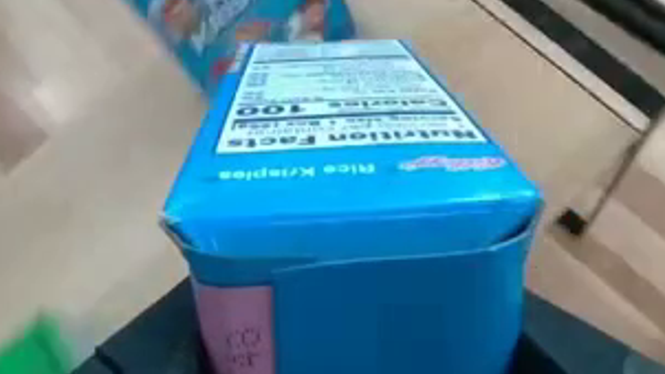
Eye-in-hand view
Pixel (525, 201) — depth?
7 centimeters.
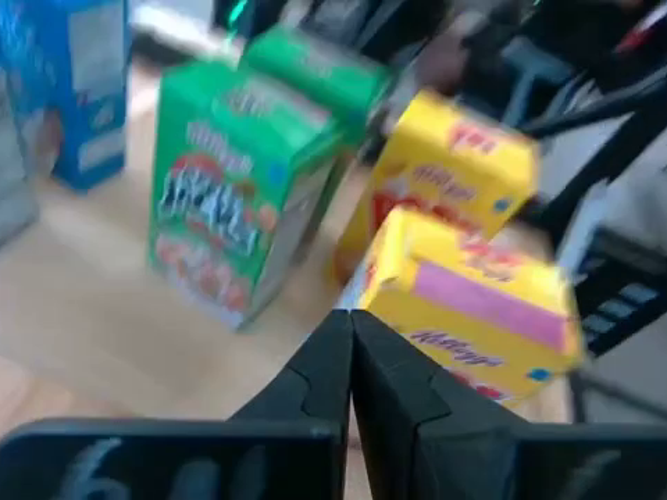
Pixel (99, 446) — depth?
3 centimeters.
